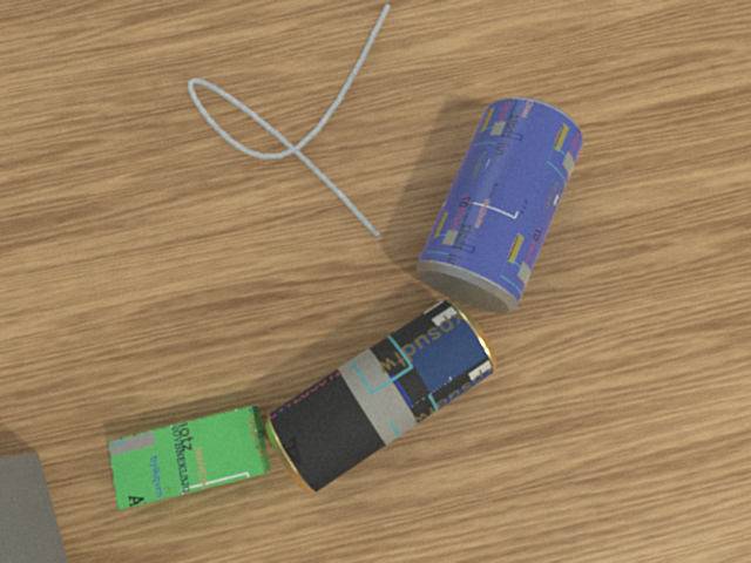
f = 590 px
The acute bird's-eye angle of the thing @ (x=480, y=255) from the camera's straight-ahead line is 25 degrees.
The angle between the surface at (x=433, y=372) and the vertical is 75 degrees.
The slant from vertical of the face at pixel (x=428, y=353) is 83 degrees.
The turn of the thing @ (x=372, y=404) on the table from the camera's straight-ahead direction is 58 degrees.
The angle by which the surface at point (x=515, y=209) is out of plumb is 77 degrees.
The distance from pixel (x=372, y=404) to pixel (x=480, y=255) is 4.0 in.
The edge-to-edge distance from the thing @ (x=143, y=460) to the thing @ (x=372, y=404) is 0.3 in.
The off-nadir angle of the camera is 12 degrees.
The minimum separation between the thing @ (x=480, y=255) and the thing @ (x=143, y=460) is 5.1 in.
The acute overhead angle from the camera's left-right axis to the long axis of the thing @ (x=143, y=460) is 14 degrees.
